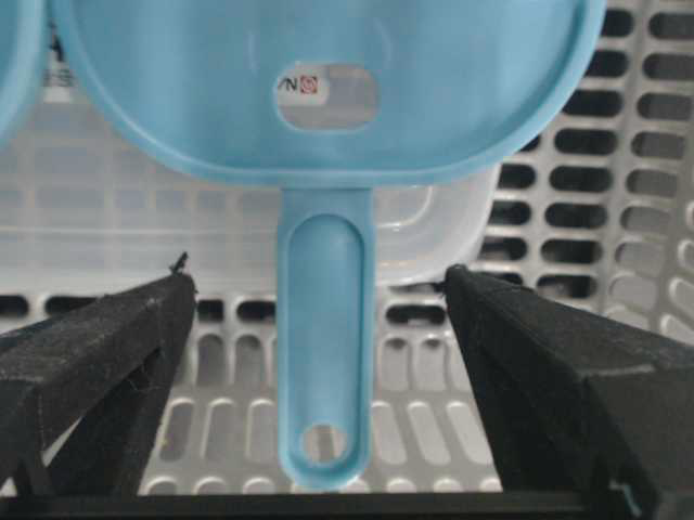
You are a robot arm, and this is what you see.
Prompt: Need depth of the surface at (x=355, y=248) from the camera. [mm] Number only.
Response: 171

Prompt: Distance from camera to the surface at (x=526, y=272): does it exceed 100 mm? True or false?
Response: True.

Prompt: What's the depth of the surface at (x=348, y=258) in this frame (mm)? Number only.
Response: 171

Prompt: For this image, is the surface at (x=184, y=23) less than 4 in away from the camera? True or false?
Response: False.

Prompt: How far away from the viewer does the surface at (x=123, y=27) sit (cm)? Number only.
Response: 15.8

